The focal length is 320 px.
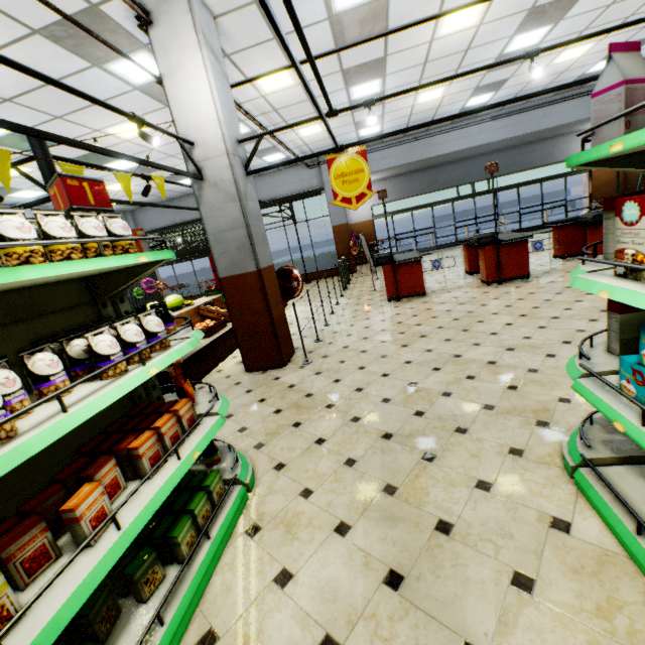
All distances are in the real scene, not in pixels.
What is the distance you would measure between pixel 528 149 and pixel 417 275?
41.0 ft

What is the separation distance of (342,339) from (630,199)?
15.3 feet

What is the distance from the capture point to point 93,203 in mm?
2172

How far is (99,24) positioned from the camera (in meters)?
4.16

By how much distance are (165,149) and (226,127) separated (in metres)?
5.93

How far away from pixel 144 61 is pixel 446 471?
6931 mm

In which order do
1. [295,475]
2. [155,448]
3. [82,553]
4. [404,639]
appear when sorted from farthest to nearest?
[295,475] → [155,448] → [404,639] → [82,553]

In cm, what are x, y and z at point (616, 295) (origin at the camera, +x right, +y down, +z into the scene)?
(125, -11, 137)

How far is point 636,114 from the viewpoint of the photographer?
156cm

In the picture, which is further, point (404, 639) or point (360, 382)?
point (360, 382)

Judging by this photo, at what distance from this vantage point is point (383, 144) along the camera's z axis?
13.2 m

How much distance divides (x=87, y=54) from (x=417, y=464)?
6.80 metres

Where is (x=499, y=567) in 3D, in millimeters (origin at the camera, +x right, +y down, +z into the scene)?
(914, 1268, 1667)

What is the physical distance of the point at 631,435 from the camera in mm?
1410

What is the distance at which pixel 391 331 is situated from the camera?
5703 mm

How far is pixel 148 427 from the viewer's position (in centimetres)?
193

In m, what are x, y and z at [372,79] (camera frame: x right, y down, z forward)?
(1.14, -5.55, 7.35)

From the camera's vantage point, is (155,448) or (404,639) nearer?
(404,639)

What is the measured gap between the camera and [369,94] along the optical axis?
26.7 feet

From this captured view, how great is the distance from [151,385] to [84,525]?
1.21 meters

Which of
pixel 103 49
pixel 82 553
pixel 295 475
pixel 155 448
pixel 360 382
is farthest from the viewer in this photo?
pixel 103 49

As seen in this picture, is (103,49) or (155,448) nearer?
(155,448)

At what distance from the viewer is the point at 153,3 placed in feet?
12.9
